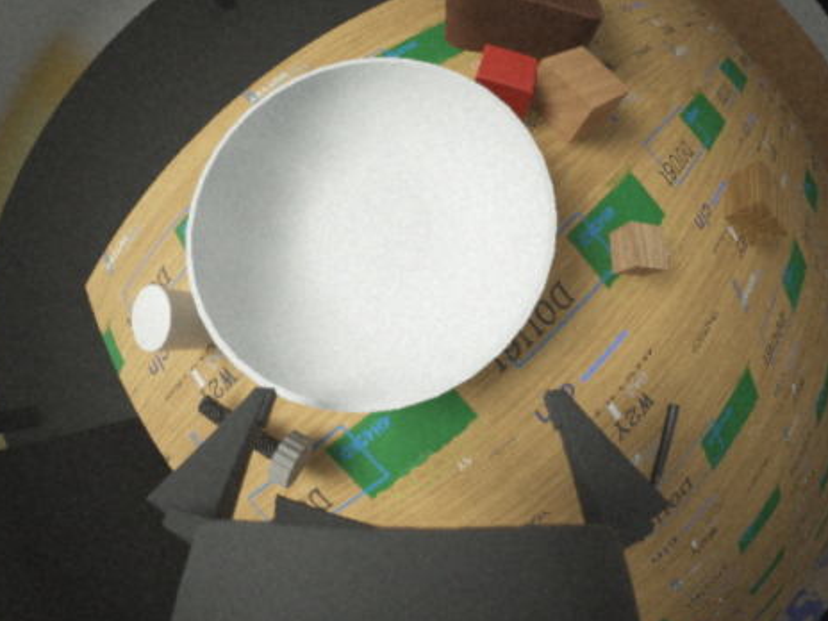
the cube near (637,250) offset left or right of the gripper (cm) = right: 11
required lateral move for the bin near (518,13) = right
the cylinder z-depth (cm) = 12
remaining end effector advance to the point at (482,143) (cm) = 9
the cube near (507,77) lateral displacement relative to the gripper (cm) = right: 5
